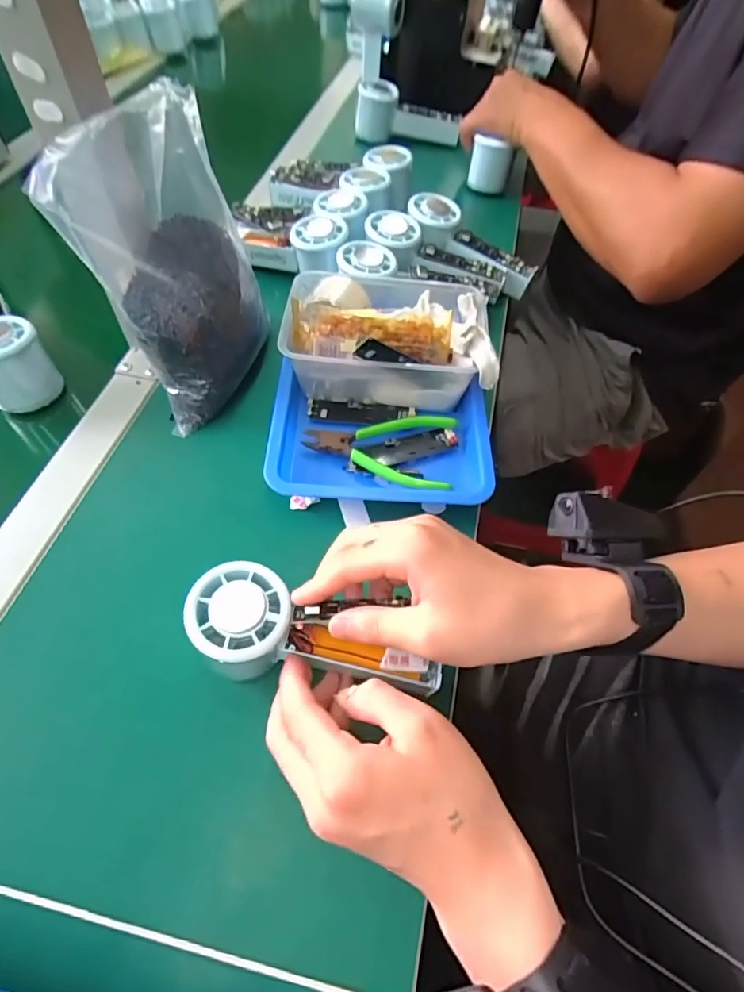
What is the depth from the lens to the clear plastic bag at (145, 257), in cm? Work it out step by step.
Edge pixels: (72, 126), (240, 387)
True span across the view ≈ 23.7 cm
Span in pixels = √((240 − 72)² + (387 − 126)²) = 310 px
Focal length ≈ 510 px
Distance = focal length × true span ÷ span in pixels = 510 × 23.7 ÷ 310 = 39.0 cm
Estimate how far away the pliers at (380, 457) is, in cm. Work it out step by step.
Edge pixels: (302, 440), (455, 446)
True span across the view ≈ 12.4 cm
Span in pixels = √((455 − 302)² + (446 − 440)²) = 153 px
Distance = focal length × true span ÷ span in pixels = 510 × 12.4 ÷ 153 = 41.3 cm
